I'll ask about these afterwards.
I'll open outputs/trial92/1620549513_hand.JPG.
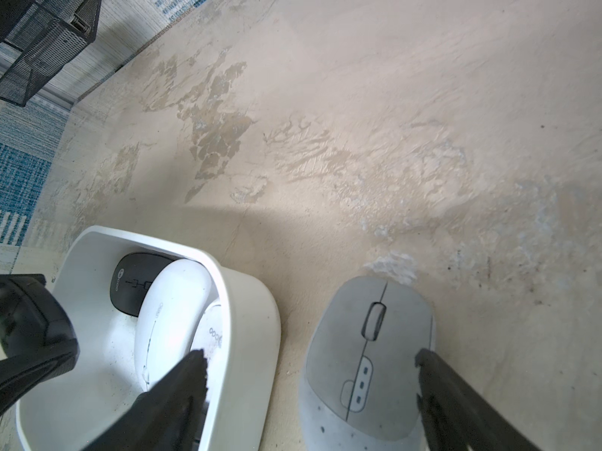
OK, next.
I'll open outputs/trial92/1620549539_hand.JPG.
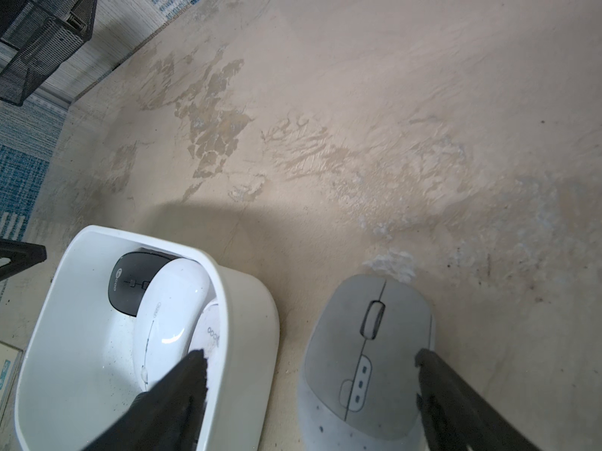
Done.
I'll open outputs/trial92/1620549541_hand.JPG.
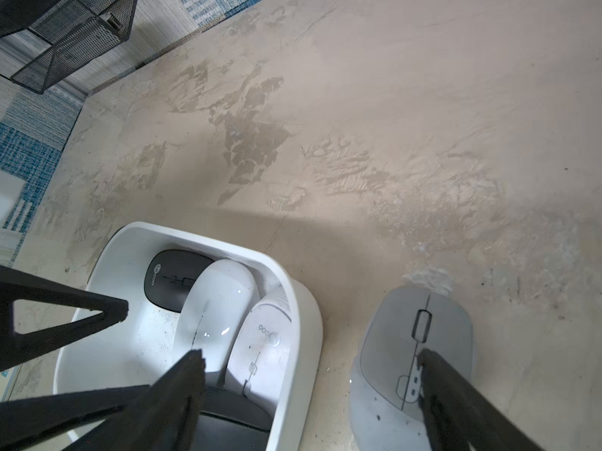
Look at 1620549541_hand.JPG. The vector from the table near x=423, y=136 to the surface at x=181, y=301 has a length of 27 cm.
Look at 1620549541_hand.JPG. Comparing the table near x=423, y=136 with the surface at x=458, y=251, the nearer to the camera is the surface at x=458, y=251.
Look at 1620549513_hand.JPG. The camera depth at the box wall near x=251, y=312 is 15 cm.
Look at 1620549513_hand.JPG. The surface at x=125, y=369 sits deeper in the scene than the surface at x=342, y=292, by 13 cm.
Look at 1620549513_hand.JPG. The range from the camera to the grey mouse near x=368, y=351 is 12 cm.
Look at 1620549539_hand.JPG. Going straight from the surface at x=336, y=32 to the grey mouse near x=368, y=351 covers 26 cm.
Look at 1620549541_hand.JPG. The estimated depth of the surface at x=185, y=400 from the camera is 9 cm.
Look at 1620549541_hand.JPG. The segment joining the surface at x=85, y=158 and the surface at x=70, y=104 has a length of 27 cm.
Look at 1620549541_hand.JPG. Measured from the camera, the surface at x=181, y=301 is 26 cm away.
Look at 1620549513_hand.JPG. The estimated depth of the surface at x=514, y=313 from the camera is 12 cm.
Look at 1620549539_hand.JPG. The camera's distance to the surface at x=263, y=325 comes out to 16 cm.
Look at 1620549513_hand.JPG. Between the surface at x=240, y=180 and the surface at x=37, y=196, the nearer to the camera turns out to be the surface at x=240, y=180.
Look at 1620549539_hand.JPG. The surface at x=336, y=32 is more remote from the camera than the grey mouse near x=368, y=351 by 12 cm.
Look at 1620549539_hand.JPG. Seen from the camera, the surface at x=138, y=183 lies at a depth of 37 cm.
